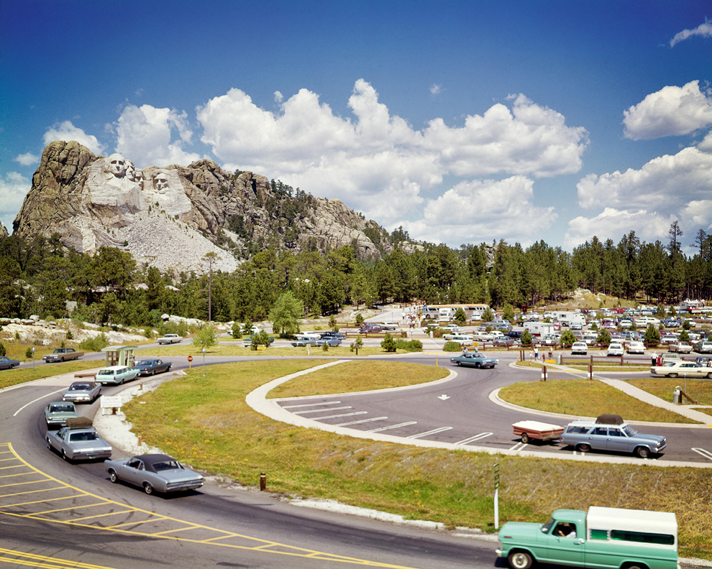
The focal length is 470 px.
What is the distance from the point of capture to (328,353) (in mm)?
64875

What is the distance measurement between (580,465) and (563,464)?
0.71m

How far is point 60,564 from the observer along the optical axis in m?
13.2

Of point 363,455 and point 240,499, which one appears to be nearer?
point 240,499

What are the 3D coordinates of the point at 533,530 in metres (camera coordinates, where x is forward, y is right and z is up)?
(13.39, 5.04, -6.99)

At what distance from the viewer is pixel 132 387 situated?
142 feet

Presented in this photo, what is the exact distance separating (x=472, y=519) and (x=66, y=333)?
77.3m

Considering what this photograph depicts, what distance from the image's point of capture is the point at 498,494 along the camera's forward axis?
20094 millimetres

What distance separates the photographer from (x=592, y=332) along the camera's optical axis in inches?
3034

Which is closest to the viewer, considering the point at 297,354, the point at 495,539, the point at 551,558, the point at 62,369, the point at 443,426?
the point at 551,558

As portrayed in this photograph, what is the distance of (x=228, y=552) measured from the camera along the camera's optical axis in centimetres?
1412

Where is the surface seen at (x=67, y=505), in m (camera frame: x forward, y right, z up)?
(17.94, -10.97, -8.41)

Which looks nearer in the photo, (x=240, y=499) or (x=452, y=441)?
(x=240, y=499)

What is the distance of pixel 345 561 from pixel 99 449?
16.2m

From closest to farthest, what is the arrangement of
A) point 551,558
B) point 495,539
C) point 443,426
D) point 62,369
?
point 551,558, point 495,539, point 443,426, point 62,369

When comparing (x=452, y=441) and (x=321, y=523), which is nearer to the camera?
(x=321, y=523)

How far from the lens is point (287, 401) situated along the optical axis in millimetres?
37188

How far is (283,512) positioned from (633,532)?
1164 centimetres

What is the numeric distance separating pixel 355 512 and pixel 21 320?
274 ft

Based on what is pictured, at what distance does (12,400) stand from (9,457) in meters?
17.5

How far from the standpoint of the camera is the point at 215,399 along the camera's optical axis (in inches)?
1510

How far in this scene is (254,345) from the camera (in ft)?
229

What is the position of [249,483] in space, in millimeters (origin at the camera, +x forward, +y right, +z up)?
(21312, -4821, -9026)
